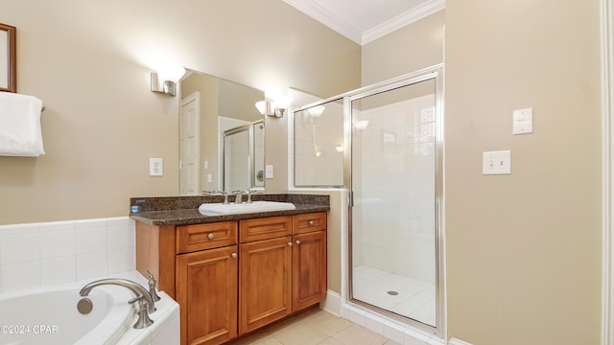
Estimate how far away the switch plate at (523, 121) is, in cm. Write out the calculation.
Edges: (522, 108), (522, 134)
True span ≈ 12.9 cm
Span in pixels = 134 - 108 = 26 px
Focal length ≈ 280 px
Depth = focal length * true span / span in pixels = 280 * 12.9 / 26 = 138.9 cm
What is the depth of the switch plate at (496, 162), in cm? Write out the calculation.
Edges: (482, 162), (511, 162)
True span ≈ 15.2 cm
Span in pixels = 511 - 482 = 29 px
Depth = focal length * true span / span in pixels = 280 * 15.2 / 29 = 146.8 cm
